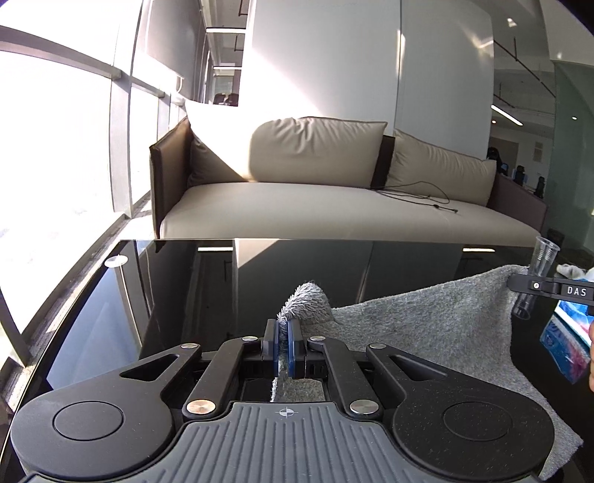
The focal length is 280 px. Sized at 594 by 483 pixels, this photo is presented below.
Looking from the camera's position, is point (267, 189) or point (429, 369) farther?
point (267, 189)

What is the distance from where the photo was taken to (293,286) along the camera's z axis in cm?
37.1

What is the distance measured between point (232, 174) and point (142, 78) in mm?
1825

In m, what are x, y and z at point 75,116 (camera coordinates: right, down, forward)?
(-1.200, -0.830, 1.090)

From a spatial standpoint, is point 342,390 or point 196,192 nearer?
point 342,390

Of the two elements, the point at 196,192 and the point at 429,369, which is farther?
the point at 196,192

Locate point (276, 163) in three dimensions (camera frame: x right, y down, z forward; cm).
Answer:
(-3.7, -42.3, 116.4)

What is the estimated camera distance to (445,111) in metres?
1.48

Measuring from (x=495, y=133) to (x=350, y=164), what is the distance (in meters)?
5.53

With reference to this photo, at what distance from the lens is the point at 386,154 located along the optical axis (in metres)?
1.44

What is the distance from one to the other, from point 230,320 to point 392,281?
0.25 meters

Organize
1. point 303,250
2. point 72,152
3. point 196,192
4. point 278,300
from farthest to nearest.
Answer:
point 72,152 → point 196,192 → point 303,250 → point 278,300

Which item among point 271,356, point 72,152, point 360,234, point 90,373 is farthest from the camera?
point 72,152

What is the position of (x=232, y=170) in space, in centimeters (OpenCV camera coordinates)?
(-22.7, -39.2, 115.6)

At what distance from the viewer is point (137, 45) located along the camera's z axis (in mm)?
1362

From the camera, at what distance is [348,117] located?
1.43 m

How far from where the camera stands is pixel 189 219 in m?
0.72

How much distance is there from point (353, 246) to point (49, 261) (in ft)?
4.48

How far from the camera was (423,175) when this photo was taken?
4.563 ft

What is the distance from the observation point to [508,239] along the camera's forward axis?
3.208 feet

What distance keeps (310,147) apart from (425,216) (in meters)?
0.59

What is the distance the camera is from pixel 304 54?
4.025 ft

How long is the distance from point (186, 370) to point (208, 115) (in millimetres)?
1246
